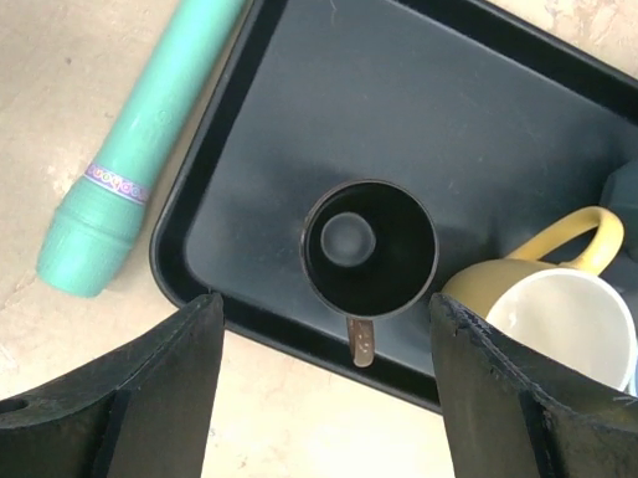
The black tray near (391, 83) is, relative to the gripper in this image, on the right.
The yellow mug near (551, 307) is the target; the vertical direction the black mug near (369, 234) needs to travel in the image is down.
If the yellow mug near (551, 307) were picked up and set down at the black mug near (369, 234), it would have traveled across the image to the left.
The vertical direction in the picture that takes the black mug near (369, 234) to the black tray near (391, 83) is up.
